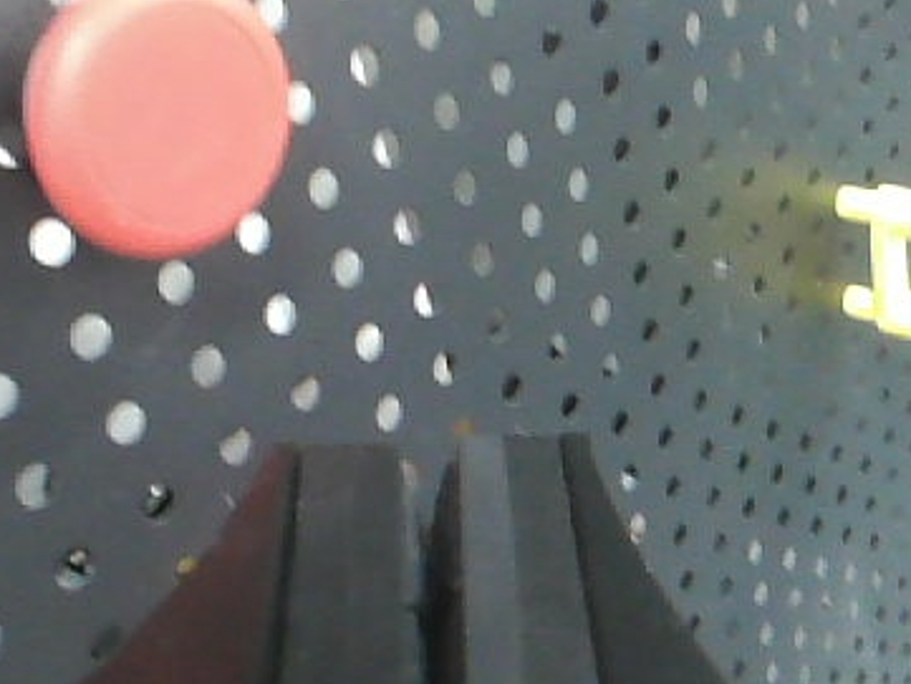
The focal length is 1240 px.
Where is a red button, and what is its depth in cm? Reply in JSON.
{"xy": [157, 112], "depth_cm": 17.0}
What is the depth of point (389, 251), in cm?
23.1
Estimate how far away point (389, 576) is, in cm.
8.8
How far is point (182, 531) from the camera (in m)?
0.208
